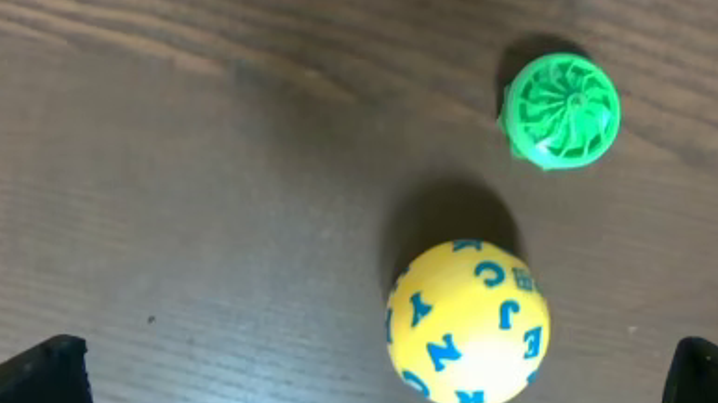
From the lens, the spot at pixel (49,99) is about 281mm away.
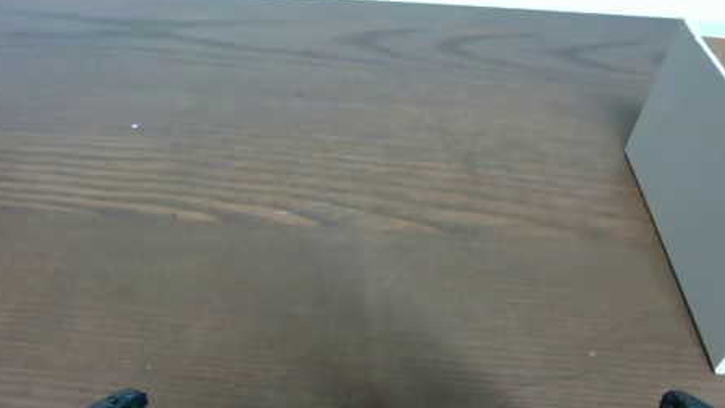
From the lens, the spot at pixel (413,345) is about 260mm away.
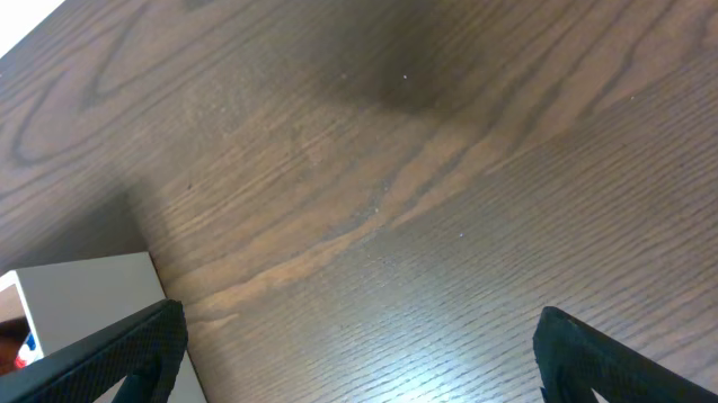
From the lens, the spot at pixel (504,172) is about 245mm away.
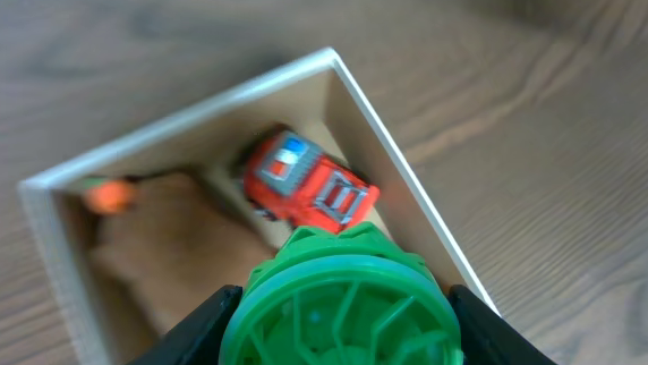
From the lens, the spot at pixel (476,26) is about 364mm away.
